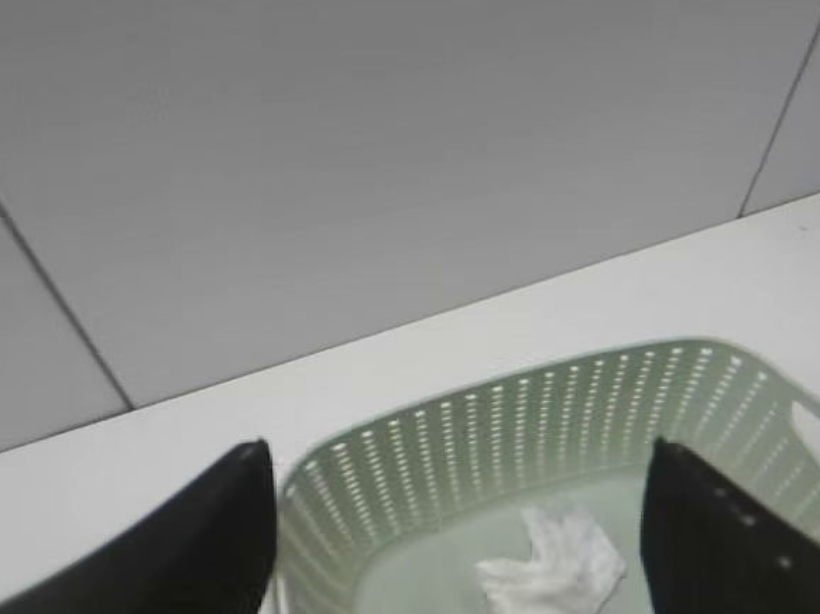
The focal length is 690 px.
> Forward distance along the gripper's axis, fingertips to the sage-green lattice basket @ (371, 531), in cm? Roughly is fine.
about 19cm
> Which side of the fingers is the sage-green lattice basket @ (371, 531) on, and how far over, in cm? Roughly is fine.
left 4cm
